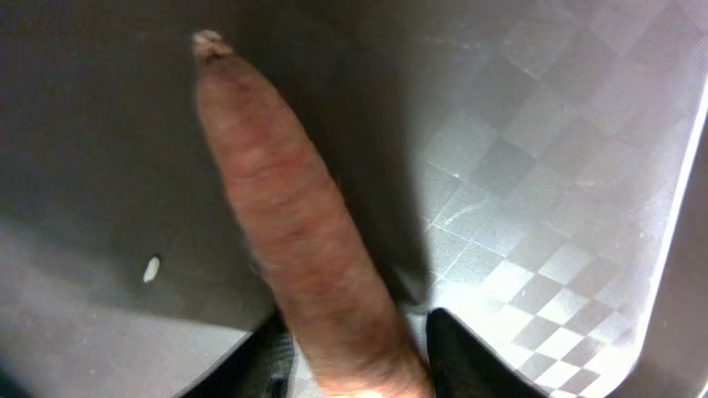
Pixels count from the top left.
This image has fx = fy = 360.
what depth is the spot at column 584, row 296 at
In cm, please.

10.5 cm.

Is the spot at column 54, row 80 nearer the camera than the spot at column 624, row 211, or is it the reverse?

The spot at column 54, row 80.

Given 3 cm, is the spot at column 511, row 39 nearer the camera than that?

No.

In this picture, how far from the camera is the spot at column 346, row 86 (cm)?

6.7 cm.

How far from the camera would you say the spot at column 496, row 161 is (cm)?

7.9 cm.

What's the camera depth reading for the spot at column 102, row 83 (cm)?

6.1 cm.

